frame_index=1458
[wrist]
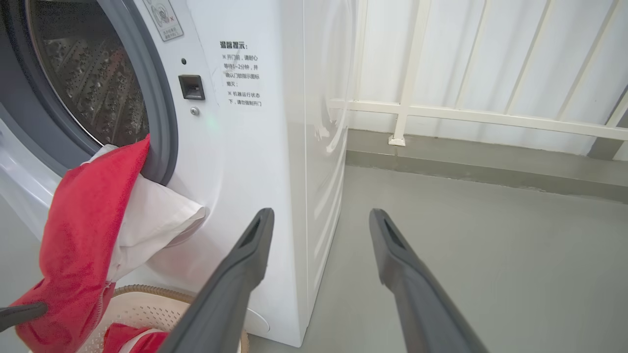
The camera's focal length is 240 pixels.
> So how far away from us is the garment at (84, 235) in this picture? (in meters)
0.24 m.
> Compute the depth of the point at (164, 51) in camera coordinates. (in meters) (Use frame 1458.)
0.22 m.
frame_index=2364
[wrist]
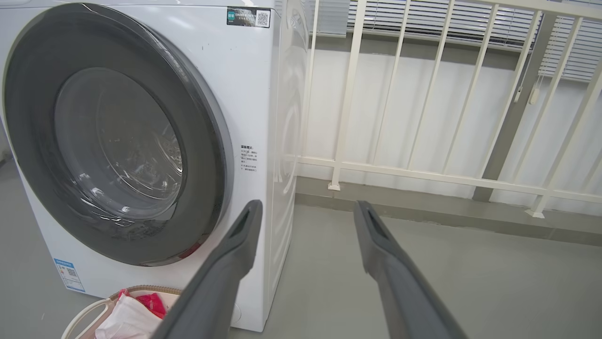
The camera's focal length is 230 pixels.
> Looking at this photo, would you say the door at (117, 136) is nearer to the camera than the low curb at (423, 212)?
Yep.
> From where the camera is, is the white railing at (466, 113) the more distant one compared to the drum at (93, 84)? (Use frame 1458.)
Yep.
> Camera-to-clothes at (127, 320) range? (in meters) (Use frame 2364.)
0.48 m.
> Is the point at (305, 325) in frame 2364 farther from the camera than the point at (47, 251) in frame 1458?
Yep.
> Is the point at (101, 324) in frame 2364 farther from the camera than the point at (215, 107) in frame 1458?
Yep.
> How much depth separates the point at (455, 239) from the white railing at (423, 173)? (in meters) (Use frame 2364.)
0.18 m.
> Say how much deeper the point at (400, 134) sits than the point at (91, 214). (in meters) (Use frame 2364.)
0.86 m.
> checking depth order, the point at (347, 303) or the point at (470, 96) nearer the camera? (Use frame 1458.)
The point at (347, 303).
